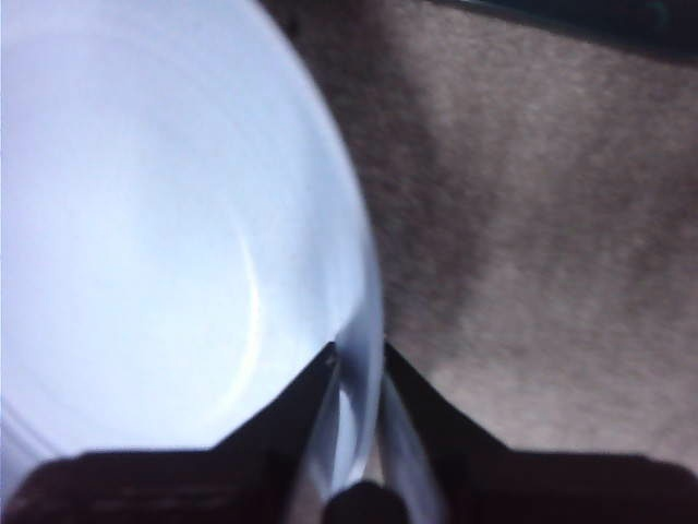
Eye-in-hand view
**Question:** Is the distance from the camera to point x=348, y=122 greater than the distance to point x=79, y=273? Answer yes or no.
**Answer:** No

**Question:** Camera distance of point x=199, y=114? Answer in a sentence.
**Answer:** The camera is 5.1 inches from point x=199, y=114.

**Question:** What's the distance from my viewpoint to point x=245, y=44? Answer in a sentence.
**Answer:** I'd say 4.7 inches.

